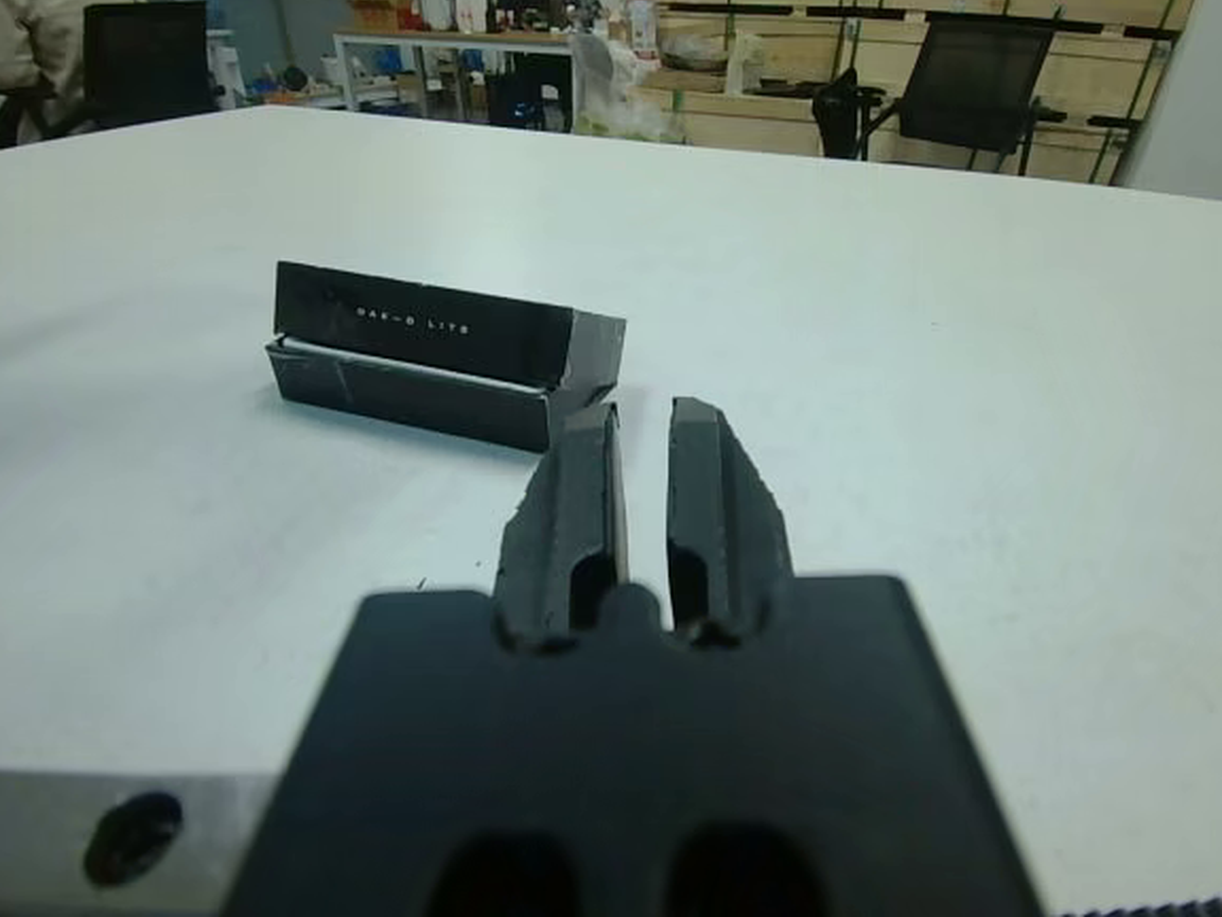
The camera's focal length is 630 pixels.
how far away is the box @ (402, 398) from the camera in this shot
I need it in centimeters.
22.0
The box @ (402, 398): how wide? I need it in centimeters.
4.8
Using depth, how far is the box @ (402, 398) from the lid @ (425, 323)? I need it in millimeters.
27
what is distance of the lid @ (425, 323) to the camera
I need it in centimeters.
21.6
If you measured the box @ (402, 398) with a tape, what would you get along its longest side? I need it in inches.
4.9
